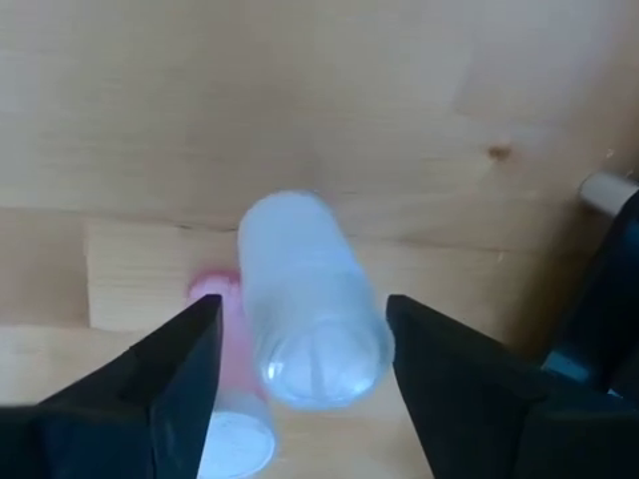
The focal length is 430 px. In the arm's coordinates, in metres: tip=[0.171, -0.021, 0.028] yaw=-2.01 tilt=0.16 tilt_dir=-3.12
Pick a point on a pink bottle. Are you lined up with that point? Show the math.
Pink bottle: at (220, 401)
Where the gripper would land: (311, 309)
Error right in the picture ≈ -0.023 m
Error up in the picture ≈ -0.011 m
Picture right, in the arm's axes = (cos(yaw), sin(yaw)) = (cos(-2.01), sin(-2.01)) = (-0.425, -0.905)
Picture up, in the arm's axes = (-sin(yaw), cos(yaw)) = (0.905, -0.425)
Move = error right * picture right + error up * picture up = -0.023 * (-0.425, -0.905) + (-0.011) * (0.905, -0.425) = (0.000, 0.025) m
Target = tip + move = (0.171, -0.021) + (0.000, 0.025) = (0.171, 0.004) m
Length of the move = sqrt(0.000^2 + 0.025^2) = 0.025 m
Lined up (within 0.02 m)? 0.025 >= 0.02, so no
